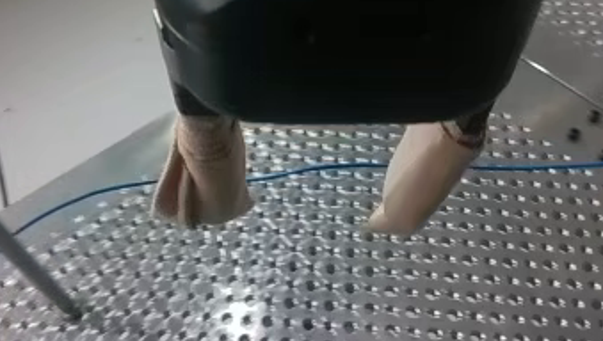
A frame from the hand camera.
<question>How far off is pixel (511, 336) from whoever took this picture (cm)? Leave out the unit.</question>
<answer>36.4</answer>
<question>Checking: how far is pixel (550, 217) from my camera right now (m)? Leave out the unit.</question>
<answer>0.417</answer>
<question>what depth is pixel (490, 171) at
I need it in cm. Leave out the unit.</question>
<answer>44.3</answer>
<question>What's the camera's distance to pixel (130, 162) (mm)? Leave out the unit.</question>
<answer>453</answer>
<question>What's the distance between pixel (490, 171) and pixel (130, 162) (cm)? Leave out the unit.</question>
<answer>29.7</answer>
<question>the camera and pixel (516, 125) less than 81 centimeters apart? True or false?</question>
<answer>true</answer>
